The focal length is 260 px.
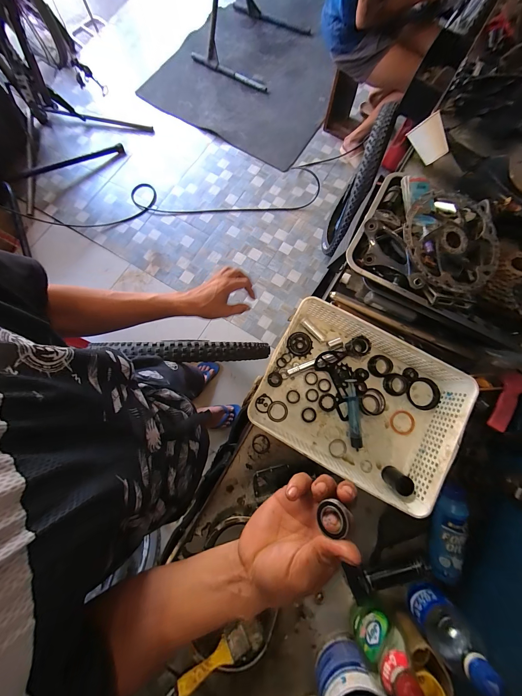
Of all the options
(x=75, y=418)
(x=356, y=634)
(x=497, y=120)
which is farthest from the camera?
(x=497, y=120)

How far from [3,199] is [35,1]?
3.995 feet

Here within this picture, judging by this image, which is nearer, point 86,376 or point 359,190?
point 86,376

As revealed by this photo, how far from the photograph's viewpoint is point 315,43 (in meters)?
1.65

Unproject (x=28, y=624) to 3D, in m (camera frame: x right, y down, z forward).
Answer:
(-0.143, 0.169, 0.169)

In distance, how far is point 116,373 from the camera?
35.2 centimetres

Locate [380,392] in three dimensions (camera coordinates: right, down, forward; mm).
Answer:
(230, 83, 520)

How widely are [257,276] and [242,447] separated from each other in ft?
3.78

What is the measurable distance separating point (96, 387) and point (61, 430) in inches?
3.04

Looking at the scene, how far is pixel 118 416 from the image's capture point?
0.34 m

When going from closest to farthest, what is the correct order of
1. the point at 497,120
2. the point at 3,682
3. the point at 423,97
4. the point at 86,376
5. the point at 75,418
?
the point at 3,682 < the point at 75,418 < the point at 86,376 < the point at 497,120 < the point at 423,97

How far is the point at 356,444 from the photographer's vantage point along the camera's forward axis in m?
0.50

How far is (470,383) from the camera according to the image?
466 millimetres

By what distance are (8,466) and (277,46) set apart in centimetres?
276.3

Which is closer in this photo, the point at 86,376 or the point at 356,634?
the point at 86,376

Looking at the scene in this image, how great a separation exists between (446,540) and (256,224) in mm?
1566

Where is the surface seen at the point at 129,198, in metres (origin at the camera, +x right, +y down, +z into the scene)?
(-0.814, -0.932, 1.577)

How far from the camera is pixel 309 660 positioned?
0.47 metres

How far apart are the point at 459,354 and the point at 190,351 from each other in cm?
63.7

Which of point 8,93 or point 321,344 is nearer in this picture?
point 321,344

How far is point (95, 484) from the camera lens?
0.24 m

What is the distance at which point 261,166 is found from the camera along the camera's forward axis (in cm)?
160.6

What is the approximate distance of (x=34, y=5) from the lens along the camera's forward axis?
1471 mm
